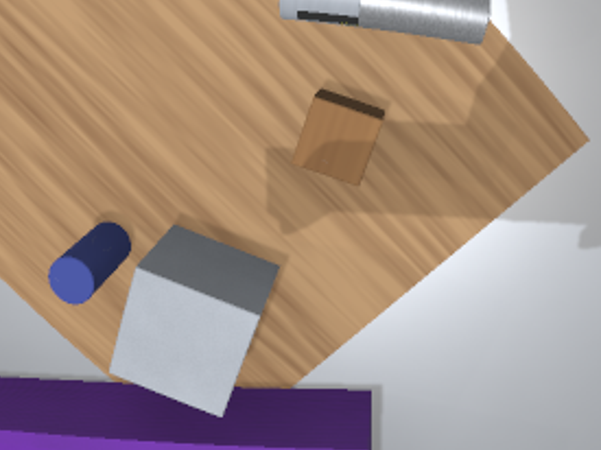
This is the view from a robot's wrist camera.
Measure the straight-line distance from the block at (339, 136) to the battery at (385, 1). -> Approx. 1.9 inches.
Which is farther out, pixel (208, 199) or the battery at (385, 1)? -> Pixel (208, 199).
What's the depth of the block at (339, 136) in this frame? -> Approx. 9.0 inches.
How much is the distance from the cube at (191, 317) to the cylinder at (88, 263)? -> Approx. 1.8 inches.
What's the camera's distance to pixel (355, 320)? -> Approx. 10.9 inches.
